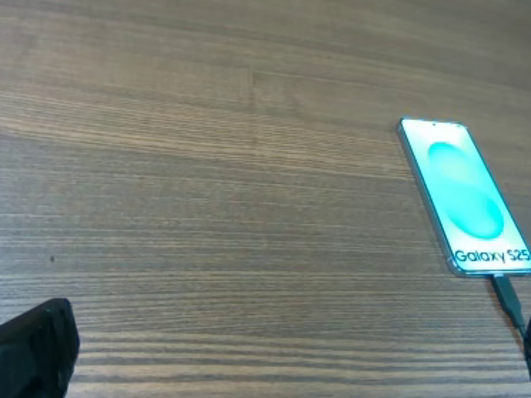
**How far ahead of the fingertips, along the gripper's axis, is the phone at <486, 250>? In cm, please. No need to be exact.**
approximately 19 centimeters

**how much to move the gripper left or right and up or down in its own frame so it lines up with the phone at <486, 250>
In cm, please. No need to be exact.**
right 13 centimeters; down 13 centimeters

